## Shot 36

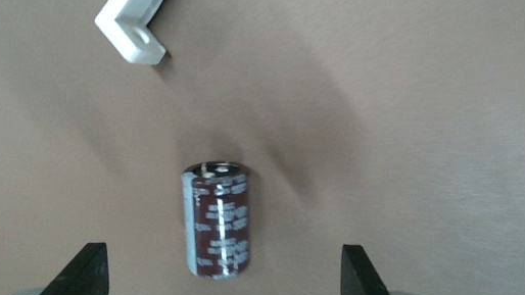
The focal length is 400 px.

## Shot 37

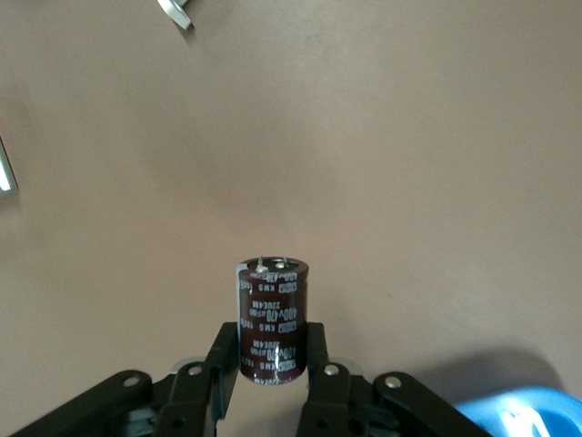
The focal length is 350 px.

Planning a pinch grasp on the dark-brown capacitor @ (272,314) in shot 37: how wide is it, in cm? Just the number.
2.7
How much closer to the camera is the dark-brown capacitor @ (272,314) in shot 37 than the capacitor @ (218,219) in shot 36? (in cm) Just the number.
3.6
